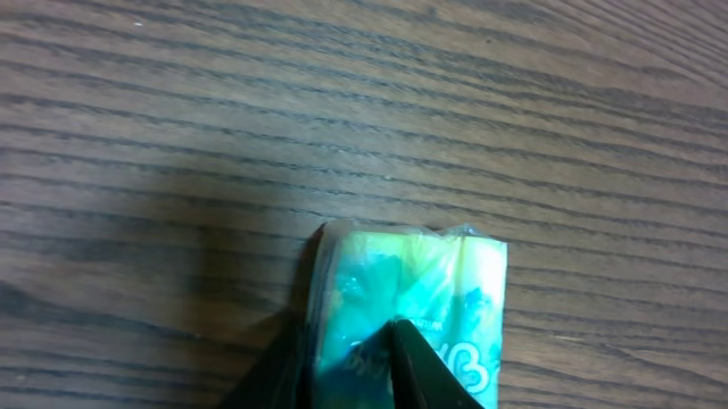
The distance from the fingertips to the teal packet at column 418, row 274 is 2 cm.
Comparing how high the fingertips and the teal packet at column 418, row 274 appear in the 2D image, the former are lower.
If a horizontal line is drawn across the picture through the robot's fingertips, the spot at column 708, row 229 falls above it.
